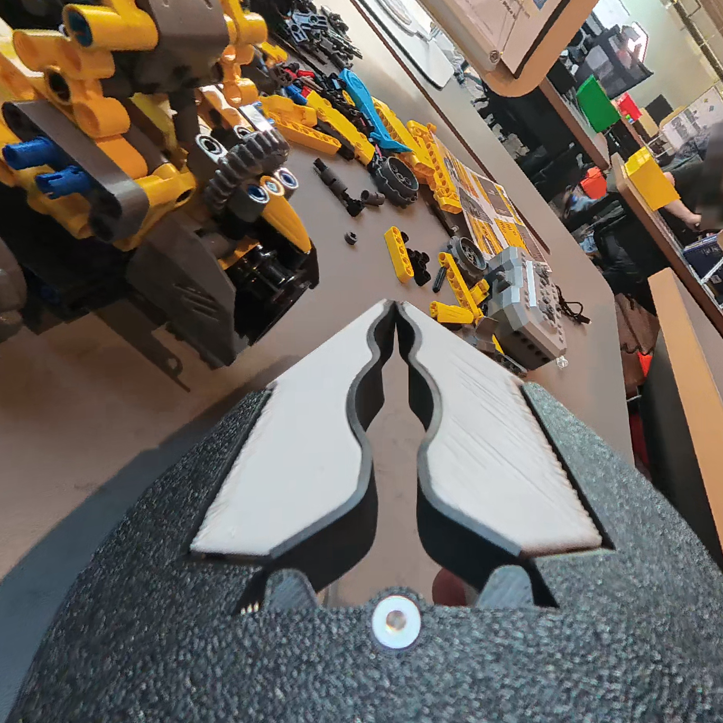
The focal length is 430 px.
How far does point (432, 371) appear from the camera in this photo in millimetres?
100

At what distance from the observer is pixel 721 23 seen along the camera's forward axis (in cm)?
435.4

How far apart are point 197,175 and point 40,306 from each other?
2.44 inches

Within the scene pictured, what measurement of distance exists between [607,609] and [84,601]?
0.070 meters

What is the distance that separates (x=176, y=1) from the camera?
101mm

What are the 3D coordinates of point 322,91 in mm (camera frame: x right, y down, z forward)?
(-25, -192, 299)

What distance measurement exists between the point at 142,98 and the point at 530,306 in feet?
0.826

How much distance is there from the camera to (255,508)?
72 millimetres

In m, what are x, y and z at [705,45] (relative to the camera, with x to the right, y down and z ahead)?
(4.045, -3.704, 4.490)

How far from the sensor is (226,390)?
0.521ft

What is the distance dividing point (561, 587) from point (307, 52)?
390mm

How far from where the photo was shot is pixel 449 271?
0.303m

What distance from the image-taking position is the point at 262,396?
0.096 meters

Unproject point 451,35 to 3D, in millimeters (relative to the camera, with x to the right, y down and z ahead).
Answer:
(103, -362, 454)

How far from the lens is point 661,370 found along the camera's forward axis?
18.46 inches

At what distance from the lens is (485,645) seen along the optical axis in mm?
49
